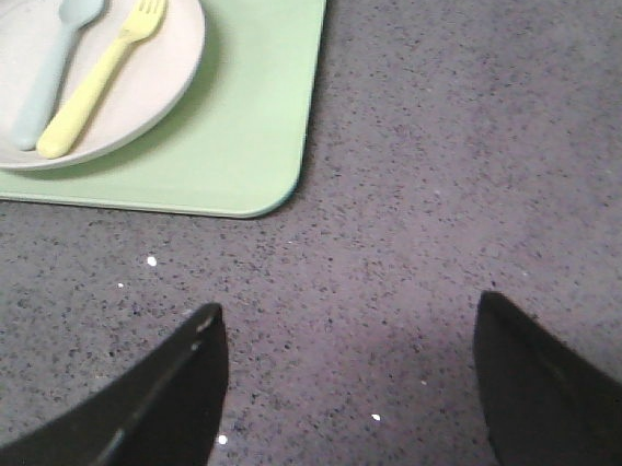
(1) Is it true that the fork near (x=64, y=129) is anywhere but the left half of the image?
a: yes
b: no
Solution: b
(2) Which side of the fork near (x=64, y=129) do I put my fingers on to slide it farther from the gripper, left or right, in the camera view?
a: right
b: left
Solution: a
